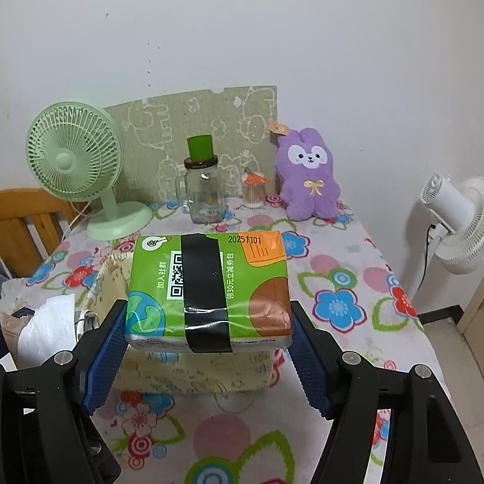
Suppose a half-photo thumbnail must include the white pack seen at column 46, row 329. Which half, right or left, should it show?
[a] right
[b] left
=> [b]
For the white pack seen at column 46, row 329 to be kept by the crop, which half of the frame should be trimmed off, left or right?
[a] right
[b] left
=> [a]
If the camera's view of one object were obstructed by the other after lining them up, which would be doing the obstructing, the purple plush rabbit or the white pack seen at column 46, row 329?
[a] the white pack
[b] the purple plush rabbit
=> [a]
If you packed items into a bag while scanning the picture left to right, would the green tissue pack seen at column 207, row 286 go in after the purple plush rabbit?
[a] yes
[b] no
=> [b]
Suppose a bug flipped the camera feed horizontally. Would the purple plush rabbit then show up to the right or left of the green tissue pack seen at column 207, row 286?
[a] left
[b] right
=> [a]
